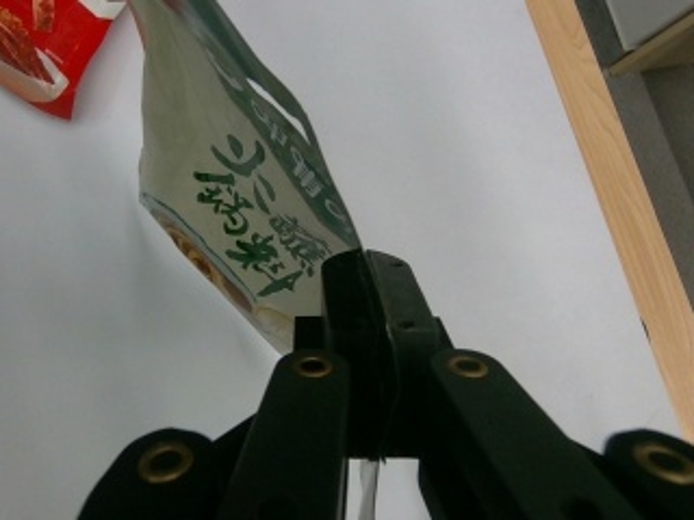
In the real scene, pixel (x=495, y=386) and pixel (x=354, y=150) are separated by 0.254 m, point to point.
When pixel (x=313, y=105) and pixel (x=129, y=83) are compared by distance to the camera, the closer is pixel (x=129, y=83).
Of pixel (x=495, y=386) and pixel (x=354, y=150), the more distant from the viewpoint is pixel (x=354, y=150).
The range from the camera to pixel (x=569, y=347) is 0.337 m.
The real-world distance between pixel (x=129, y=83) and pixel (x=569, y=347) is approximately 0.331 m.
